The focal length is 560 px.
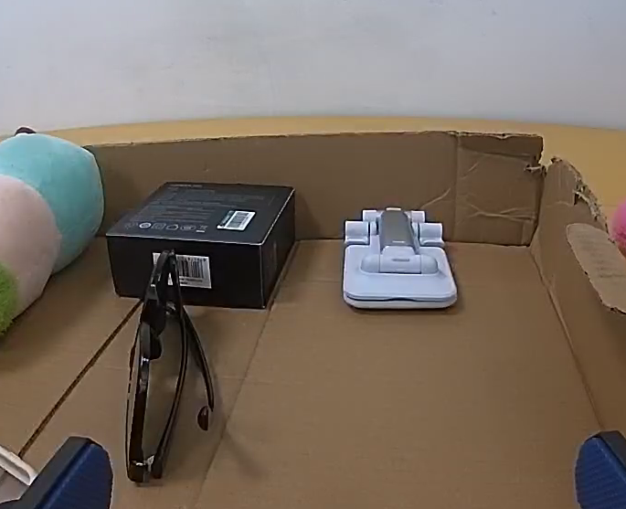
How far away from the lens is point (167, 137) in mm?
902

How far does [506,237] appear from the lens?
0.406 m

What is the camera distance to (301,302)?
354 mm

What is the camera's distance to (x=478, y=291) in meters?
0.354

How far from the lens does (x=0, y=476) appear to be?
0.224 meters

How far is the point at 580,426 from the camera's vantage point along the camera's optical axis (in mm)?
240

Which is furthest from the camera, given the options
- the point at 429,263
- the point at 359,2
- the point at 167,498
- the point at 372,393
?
the point at 359,2

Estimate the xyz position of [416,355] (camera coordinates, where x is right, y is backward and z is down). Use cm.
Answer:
(5.5, -29.9, 5.4)

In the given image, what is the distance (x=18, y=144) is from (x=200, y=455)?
10.31 inches

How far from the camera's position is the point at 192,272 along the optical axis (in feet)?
1.107

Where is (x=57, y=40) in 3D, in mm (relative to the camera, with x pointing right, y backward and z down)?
(-516, -1009, -433)

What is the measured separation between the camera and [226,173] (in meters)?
0.426

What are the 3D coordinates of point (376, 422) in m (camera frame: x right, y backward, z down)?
(0.029, -0.257, 0.078)

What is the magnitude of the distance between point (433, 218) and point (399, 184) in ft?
0.118

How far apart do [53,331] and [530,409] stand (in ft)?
0.931

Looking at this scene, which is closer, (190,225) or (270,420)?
(270,420)

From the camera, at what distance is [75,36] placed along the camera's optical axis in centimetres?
100.1

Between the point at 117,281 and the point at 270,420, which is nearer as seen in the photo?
the point at 270,420

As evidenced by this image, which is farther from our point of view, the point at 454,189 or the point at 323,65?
the point at 323,65

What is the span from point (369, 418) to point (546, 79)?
2.762ft

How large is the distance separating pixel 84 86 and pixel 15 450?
0.962 m

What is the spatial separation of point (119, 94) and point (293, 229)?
77.4 cm

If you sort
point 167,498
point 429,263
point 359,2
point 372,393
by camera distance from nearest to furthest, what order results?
point 167,498 < point 372,393 < point 429,263 < point 359,2
